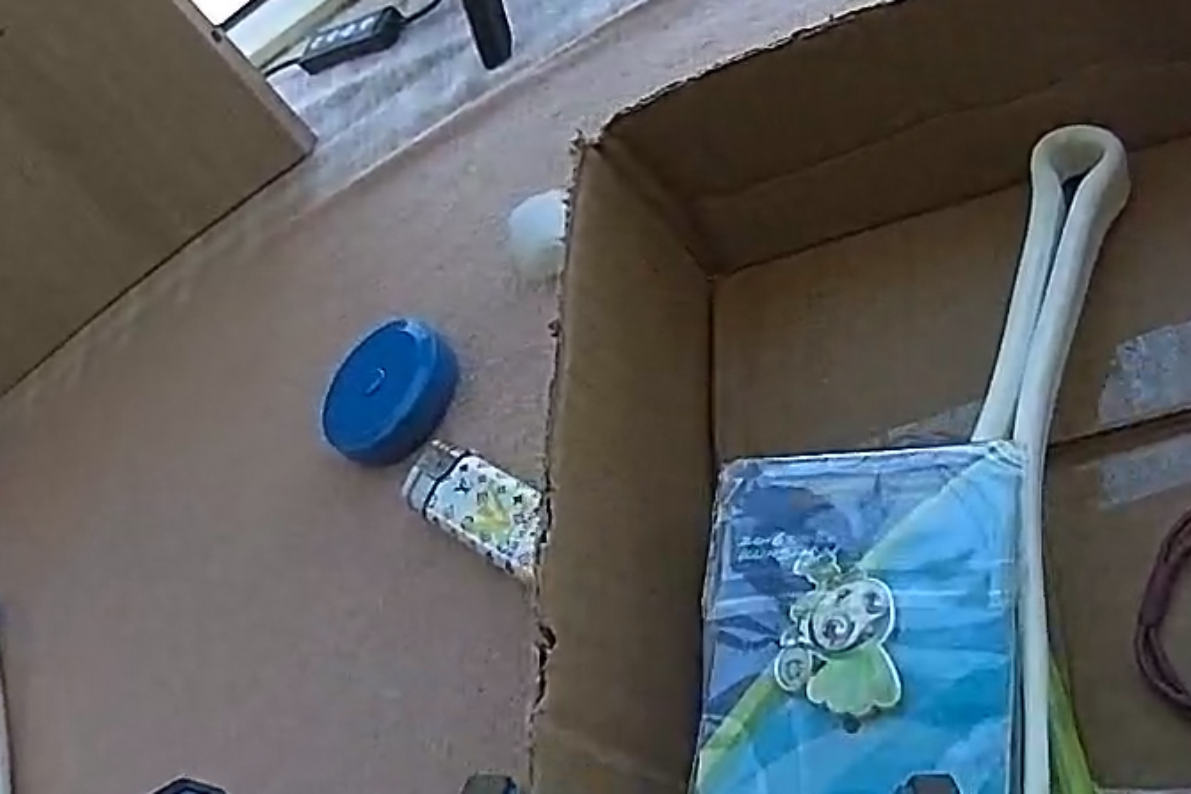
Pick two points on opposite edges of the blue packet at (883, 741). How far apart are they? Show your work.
Physical size ≈ 5.6 cm
Edge pixels: (701, 719), (1012, 757)
Size in the image = √((1012 - 701)² + (757 - 719)²) = 313 px
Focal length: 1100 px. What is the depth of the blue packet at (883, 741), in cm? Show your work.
Distance = focal length × physical size / size in the image = 1100 × 5.6 / 313 = 19.7 cm
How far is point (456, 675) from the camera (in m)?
0.293
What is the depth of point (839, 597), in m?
0.197
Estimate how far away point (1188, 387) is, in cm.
22.0
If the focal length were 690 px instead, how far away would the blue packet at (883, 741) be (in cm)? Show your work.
Distance = focal length × physical size / size in the image = 690 × 5.6 / 313 = 12.3 cm
